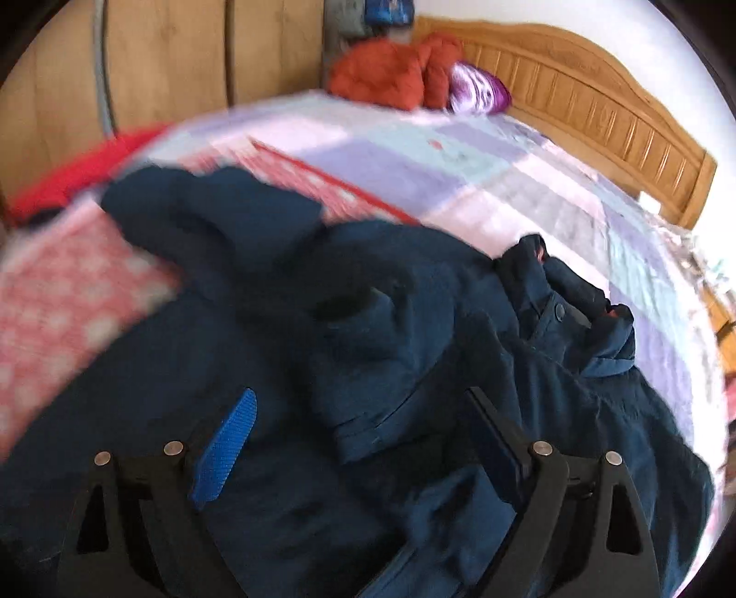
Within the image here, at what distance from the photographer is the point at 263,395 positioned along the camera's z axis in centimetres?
15.2

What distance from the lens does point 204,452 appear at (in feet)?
0.206

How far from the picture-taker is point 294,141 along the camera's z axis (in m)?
0.545

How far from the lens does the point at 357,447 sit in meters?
0.134

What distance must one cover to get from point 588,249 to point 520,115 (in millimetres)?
1313

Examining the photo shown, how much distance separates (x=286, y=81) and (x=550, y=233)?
1795mm

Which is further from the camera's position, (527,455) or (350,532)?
(350,532)

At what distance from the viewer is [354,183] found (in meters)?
0.425

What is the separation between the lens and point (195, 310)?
18.5cm

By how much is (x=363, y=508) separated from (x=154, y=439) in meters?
0.127

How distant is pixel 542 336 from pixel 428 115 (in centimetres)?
102.3

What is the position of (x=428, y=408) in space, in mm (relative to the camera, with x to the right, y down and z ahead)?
(39, 55, 150)

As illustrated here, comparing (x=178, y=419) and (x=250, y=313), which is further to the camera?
(x=250, y=313)

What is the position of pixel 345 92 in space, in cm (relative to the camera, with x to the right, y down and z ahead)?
(-6.0, -88.4, 89.3)

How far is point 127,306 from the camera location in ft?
0.645

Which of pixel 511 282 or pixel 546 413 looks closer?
pixel 546 413

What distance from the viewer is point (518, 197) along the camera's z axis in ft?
1.590
